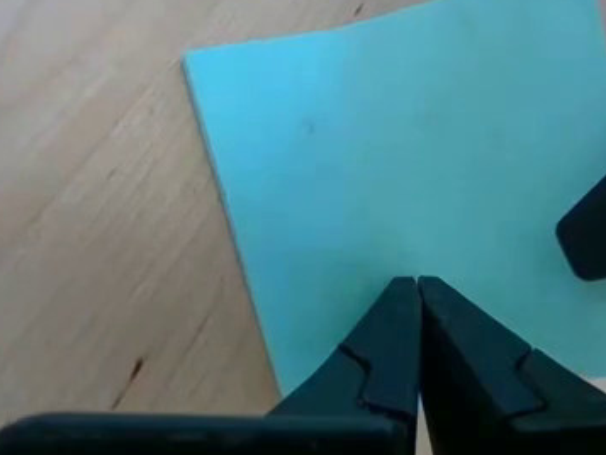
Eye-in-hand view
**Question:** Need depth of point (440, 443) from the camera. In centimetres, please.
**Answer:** 7.8 centimetres

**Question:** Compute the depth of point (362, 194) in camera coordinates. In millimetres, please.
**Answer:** 103 millimetres

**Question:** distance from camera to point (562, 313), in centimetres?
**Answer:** 11.7 centimetres

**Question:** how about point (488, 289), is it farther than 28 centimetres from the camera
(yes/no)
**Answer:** no

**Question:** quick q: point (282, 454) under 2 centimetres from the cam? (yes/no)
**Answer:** no

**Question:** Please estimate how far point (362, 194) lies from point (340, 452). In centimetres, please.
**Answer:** 7.1 centimetres

